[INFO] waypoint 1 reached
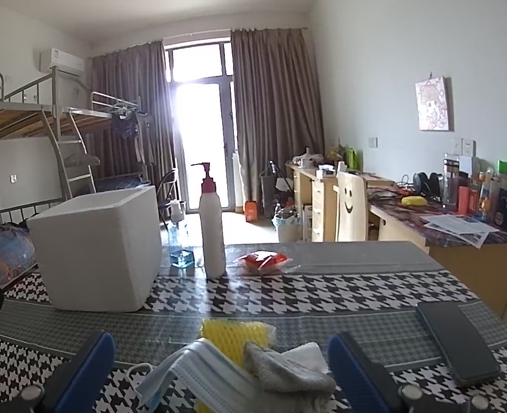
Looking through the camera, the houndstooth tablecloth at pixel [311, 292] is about 421 millimeters away.
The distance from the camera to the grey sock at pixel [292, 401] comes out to 189 millimeters.
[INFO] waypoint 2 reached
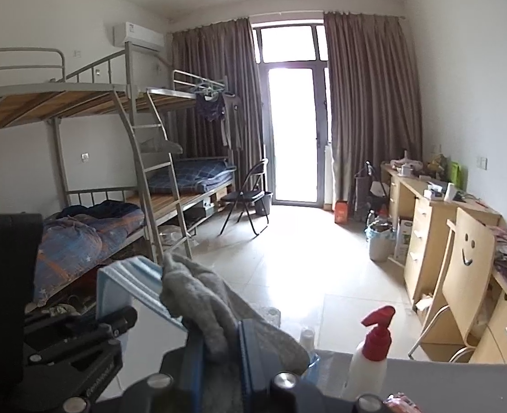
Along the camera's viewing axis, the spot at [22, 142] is 1685 millimeters out.
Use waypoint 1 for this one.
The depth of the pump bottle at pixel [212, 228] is 459 millimeters.
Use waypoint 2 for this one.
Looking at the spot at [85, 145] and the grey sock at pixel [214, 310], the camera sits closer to the grey sock at pixel [214, 310].
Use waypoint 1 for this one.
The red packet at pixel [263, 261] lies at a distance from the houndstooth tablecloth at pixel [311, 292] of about 111 millimeters.
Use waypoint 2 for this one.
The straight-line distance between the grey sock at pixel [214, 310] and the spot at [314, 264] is 2282 millimeters.
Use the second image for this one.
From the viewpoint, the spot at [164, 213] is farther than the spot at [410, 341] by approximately 819 millimeters.
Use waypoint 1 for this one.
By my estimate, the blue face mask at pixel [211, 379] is 186 millimeters from the camera.
